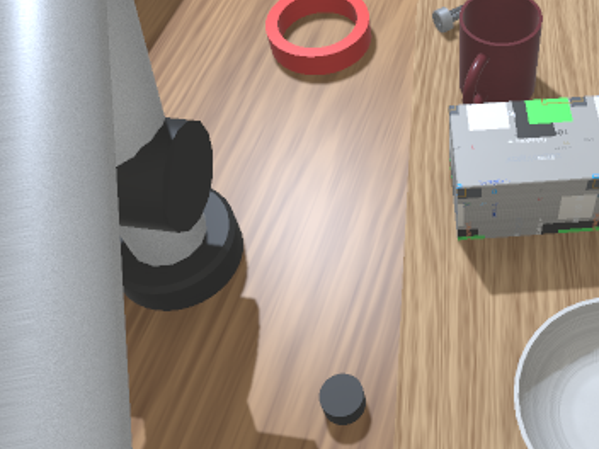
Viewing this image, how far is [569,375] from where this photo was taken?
510 millimetres

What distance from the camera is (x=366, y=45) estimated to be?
719 mm

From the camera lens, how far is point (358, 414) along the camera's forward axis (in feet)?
1.72

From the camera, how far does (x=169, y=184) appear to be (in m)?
0.50

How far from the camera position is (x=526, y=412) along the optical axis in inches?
18.99

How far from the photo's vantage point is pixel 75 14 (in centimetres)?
35.6

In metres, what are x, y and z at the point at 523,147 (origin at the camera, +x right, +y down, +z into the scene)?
(0.165, -0.057, 0.542)

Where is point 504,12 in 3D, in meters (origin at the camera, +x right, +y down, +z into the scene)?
(0.180, -0.187, 0.643)

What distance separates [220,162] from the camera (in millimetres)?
677

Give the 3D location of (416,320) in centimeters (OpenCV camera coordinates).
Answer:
(8.7, 7.1, 56.1)

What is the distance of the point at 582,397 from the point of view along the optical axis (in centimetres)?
50.2

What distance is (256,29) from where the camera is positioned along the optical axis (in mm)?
764
